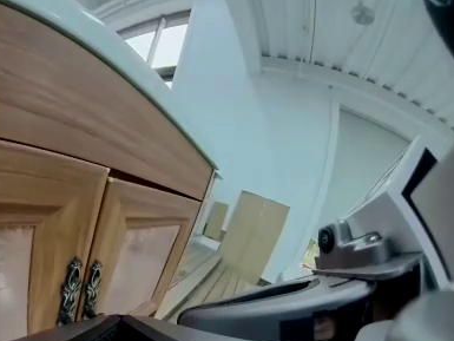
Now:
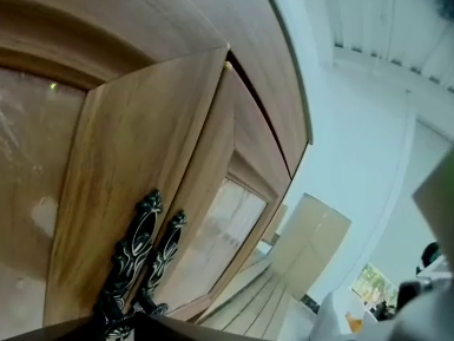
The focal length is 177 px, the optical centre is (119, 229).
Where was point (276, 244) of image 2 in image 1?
[224, 240]
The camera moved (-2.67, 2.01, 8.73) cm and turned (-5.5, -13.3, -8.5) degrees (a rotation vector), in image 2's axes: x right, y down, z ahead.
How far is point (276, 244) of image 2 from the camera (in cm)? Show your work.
Same point in image 1: (224, 240)
Lens distortion: too large to triangulate
Depth ≈ 158.1 cm
